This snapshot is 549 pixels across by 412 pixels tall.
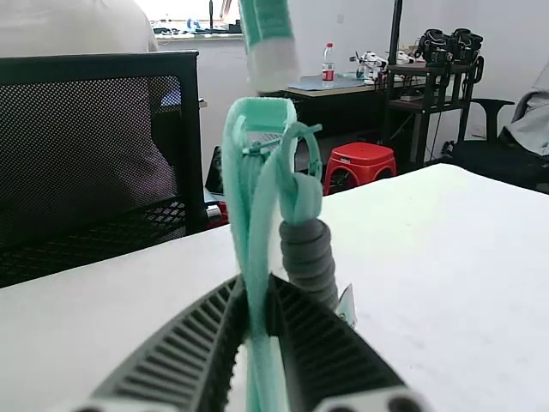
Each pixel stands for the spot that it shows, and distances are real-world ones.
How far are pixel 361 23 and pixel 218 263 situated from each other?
295.5 cm

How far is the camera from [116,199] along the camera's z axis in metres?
0.713

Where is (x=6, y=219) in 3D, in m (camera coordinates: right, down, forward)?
(-0.442, 0.024, 0.638)

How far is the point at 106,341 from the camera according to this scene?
341 mm

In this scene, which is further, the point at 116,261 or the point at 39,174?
the point at 39,174

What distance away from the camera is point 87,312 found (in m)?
0.377

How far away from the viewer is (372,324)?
0.327 metres

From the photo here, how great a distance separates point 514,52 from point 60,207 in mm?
2968

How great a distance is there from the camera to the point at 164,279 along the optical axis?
41.3 centimetres

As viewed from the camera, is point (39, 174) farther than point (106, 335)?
Yes

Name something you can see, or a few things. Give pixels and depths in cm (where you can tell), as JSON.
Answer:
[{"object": "red stool", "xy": [359, 163], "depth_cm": 203.9}, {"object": "clear pouch", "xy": [255, 180]}]

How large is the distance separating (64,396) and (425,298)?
30.6 cm

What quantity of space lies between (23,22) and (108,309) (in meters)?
0.507

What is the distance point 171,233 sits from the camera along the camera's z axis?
2.583 feet

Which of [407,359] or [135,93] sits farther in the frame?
[135,93]

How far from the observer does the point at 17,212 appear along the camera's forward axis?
0.640 m

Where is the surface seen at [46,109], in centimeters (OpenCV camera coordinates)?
(-33.9, -14.1, 57.7)

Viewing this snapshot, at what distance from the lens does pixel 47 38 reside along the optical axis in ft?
2.056
